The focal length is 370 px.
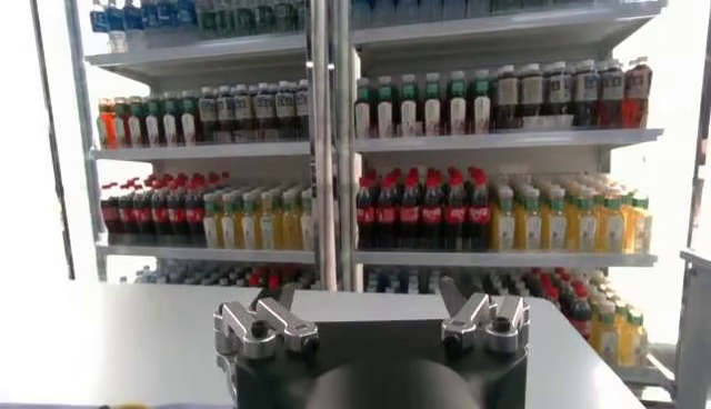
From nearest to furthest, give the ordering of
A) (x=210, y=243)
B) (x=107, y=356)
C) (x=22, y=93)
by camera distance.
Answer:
(x=107, y=356), (x=210, y=243), (x=22, y=93)

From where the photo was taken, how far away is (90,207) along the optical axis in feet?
6.974

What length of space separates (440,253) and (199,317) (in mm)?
741

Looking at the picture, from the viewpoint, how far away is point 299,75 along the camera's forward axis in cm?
145.6

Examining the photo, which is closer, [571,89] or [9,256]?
[571,89]

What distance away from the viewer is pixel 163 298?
683 mm

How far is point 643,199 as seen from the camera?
1.018m

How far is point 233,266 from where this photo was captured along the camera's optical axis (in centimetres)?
154.5

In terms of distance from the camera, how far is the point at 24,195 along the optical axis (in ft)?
7.394

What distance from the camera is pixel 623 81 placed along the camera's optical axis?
1.023 m

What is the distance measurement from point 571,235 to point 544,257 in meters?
0.106

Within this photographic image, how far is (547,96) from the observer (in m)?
1.076

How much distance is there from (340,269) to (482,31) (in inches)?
32.79

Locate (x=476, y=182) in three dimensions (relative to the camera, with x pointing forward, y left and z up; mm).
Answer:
(1133, -358, 80)

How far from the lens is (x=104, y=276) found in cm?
216.2

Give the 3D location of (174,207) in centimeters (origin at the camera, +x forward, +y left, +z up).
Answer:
(132.3, 66.6, 0.6)

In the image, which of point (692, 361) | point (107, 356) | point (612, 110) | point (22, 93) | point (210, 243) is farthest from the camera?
point (22, 93)

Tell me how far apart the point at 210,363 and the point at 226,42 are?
1.105 m

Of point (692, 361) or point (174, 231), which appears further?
point (174, 231)

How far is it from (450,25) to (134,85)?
1552mm

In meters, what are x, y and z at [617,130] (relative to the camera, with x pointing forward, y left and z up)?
(1.014, -0.715, 0.217)

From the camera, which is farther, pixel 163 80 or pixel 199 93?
pixel 163 80

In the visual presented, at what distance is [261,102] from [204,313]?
832 millimetres
